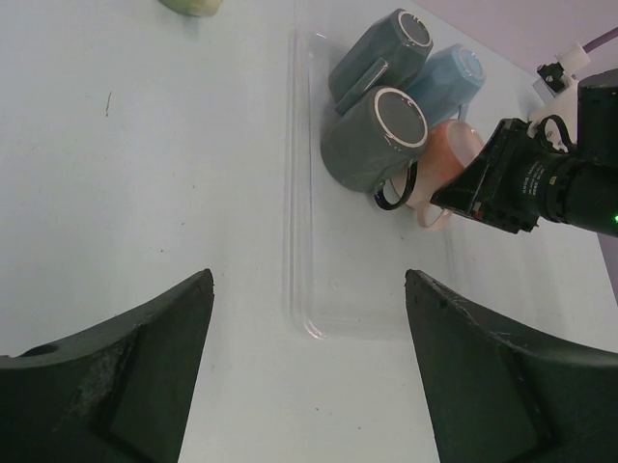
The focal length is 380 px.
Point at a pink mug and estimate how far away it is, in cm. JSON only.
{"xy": [456, 144], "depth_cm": 41.7}
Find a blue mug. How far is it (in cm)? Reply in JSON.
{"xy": [451, 77], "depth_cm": 44.5}
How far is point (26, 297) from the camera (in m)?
0.255
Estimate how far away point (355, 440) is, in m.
0.345
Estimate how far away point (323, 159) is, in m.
0.430
